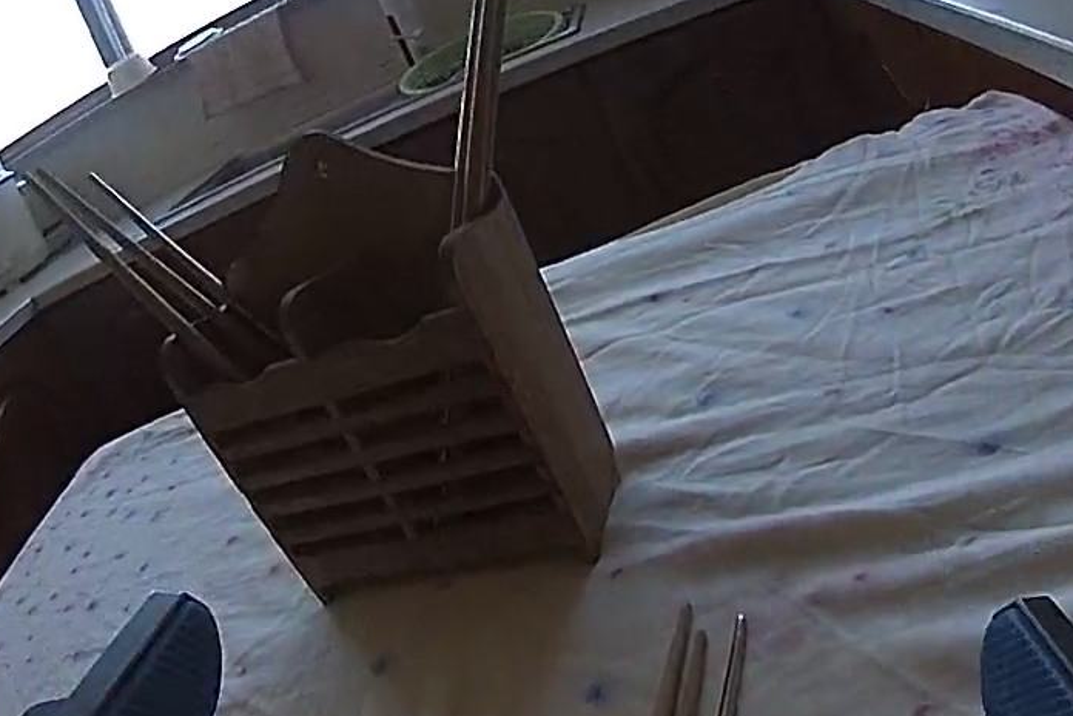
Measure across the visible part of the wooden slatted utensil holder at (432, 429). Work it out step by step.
Real size ≈ 18.7 cm
Edges: (286, 160), (462, 568)
Size in pixels = √((462 − 286)² + (568 − 160)²) = 444 px
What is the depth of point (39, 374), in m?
1.473
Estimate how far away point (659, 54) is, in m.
1.341
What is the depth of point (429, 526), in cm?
38.0
